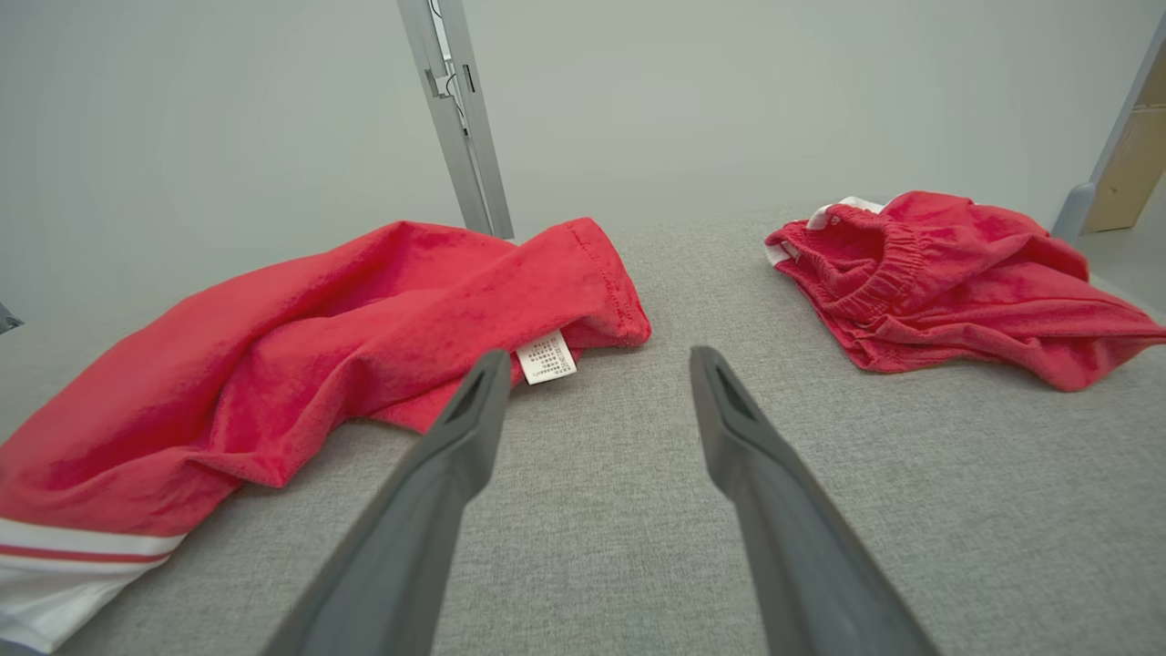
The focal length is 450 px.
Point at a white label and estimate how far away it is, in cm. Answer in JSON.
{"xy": [544, 356], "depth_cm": 23.3}
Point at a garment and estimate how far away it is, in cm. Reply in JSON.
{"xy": [342, 335], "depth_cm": 22.9}
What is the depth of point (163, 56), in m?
0.590
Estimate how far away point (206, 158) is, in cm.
67.2
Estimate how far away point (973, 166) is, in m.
0.688
